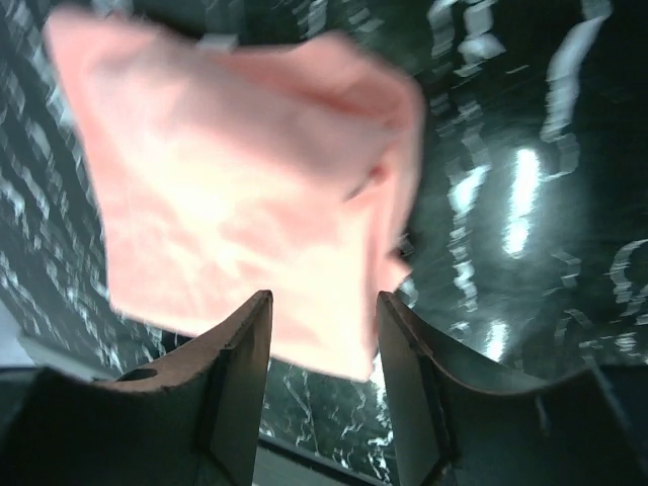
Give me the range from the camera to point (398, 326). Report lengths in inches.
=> 4.1 inches.
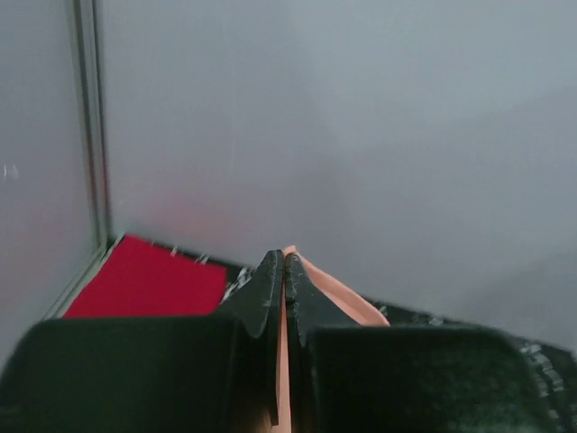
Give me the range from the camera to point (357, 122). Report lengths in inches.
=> 21.6 inches.
